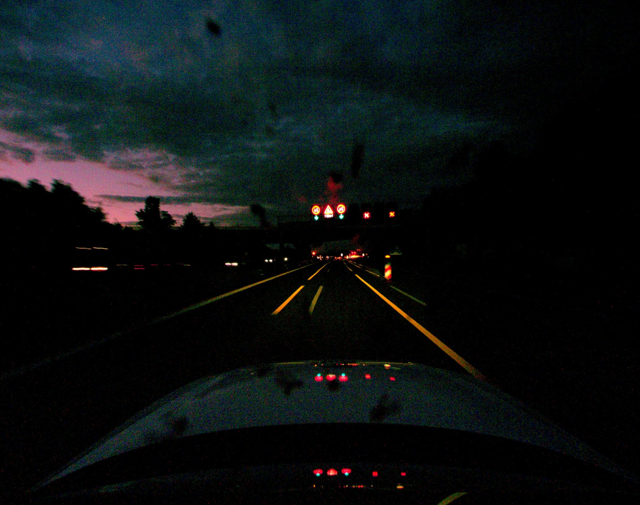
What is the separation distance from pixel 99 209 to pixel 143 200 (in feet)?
92.1

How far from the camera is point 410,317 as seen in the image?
668cm

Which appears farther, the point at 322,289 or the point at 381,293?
the point at 322,289

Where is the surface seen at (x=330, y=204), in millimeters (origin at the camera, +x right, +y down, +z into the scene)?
(1562, -6708, 39777)

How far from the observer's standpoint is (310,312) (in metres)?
7.69

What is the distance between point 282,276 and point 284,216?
20.4 meters

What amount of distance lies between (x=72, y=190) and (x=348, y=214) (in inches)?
1723

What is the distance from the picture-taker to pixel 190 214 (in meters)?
78.2

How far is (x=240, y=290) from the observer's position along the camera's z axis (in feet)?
42.8

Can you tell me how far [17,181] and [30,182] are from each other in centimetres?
464

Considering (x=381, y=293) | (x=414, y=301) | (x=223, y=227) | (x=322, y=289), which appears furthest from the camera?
(x=223, y=227)

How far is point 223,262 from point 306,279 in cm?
5762

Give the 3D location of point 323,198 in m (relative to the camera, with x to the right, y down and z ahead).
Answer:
(0.54, -7.58, 39.79)

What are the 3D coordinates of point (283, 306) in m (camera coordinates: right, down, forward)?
(-1.12, 1.65, 8.62)

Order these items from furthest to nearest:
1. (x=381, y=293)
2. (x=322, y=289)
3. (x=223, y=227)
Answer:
(x=223, y=227), (x=322, y=289), (x=381, y=293)

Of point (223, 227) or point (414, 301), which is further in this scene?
point (223, 227)

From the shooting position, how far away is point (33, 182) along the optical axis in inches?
1660

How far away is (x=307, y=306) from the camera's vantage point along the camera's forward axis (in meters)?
8.54

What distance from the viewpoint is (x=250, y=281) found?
17.5 meters

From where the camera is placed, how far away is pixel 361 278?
61.0ft

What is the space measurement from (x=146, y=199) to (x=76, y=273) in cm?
4594

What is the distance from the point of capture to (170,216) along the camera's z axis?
238ft
